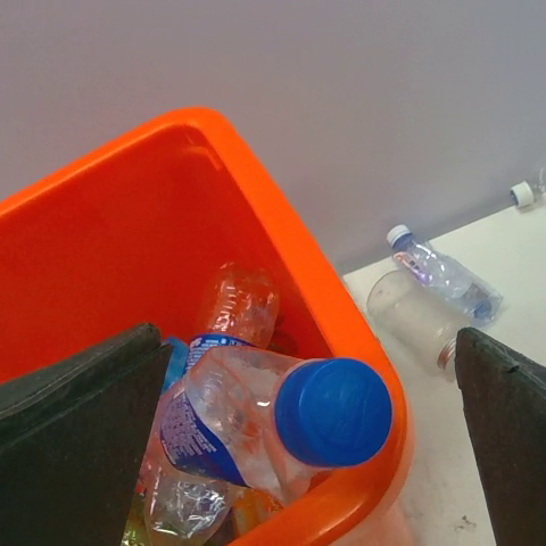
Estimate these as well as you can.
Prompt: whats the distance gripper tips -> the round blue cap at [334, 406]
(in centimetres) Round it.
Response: About 3 cm.

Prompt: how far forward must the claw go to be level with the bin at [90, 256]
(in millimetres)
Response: About 164 mm.

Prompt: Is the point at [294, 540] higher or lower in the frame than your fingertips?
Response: Lower.

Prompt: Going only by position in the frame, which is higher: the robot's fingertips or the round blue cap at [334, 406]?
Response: The robot's fingertips.

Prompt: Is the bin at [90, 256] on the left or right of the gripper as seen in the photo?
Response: Left.

